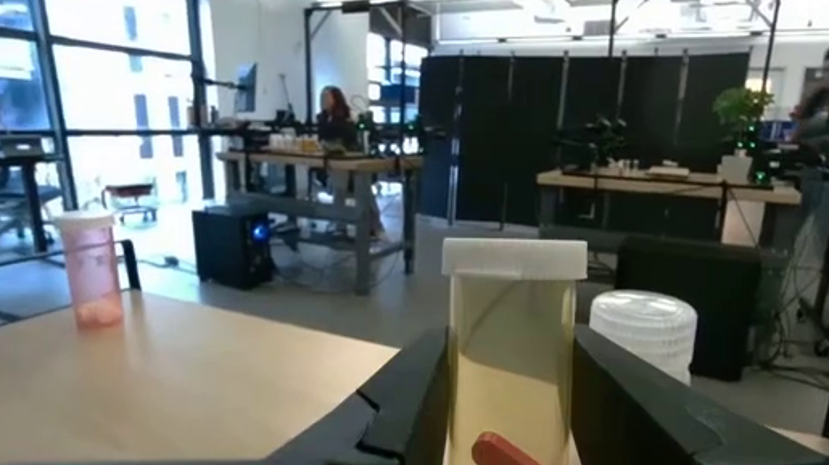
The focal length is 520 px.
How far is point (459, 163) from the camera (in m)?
4.671
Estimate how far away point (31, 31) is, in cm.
360.2
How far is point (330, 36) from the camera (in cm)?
411.0
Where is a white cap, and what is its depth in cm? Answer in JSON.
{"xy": [538, 259], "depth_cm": 10.0}
